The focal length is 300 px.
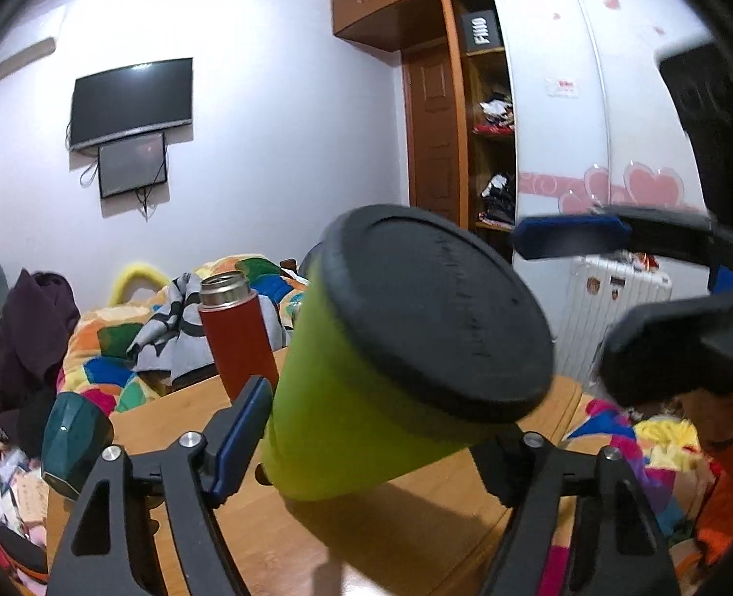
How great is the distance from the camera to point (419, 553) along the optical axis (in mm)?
124

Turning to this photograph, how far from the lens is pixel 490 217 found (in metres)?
1.542

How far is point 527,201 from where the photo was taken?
1223mm

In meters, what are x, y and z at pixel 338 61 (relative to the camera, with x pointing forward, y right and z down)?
(1.754, -0.205, -1.802)

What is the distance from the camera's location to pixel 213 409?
26.7 centimetres

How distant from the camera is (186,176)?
4.493 feet

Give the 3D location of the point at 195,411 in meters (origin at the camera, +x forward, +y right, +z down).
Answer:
(0.263, -0.180, 0.119)

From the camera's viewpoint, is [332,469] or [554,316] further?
[554,316]

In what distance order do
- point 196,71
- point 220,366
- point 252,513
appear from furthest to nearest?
point 196,71 → point 220,366 → point 252,513

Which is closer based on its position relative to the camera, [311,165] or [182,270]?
[182,270]

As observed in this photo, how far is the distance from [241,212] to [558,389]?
1818mm

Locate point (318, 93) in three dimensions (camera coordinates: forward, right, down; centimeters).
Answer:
(175.2, -33.4, -145.1)

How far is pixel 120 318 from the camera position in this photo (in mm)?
636

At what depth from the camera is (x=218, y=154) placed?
57.35 inches

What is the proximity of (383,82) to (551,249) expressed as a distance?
2689mm

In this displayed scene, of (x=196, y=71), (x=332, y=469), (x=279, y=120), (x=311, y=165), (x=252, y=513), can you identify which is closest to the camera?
(x=332, y=469)

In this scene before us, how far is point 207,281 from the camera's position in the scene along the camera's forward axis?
251mm

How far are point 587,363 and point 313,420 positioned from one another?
1051 mm

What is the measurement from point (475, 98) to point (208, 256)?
1776 millimetres

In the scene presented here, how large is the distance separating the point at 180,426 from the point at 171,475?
0.245m

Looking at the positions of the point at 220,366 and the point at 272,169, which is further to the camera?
the point at 272,169

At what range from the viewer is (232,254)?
170.1cm

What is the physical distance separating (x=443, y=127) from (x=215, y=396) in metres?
2.399
